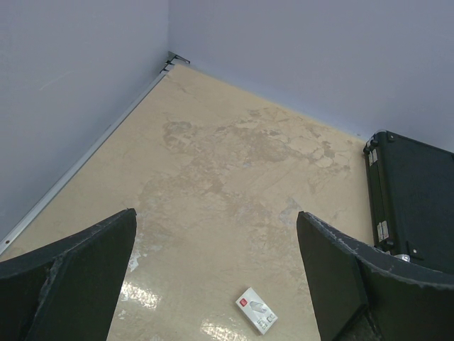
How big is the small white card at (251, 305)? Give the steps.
True size ≈ 5.3 cm
Endpoints: (242, 295), (270, 326)
Size in the image = √((270 − 242)² + (326 − 295)²) = 42 px
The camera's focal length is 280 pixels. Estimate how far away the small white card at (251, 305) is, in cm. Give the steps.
Depth = focal length × true size / size in the image = 280 × 5.3 / 42 = 35.3 cm
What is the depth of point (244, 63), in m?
0.64
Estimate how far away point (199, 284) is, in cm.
38.6
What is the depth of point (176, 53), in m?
0.68
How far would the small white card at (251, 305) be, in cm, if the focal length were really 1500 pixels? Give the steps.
Depth = focal length × true size / size in the image = 1500 × 5.3 / 42 = 189.3 cm
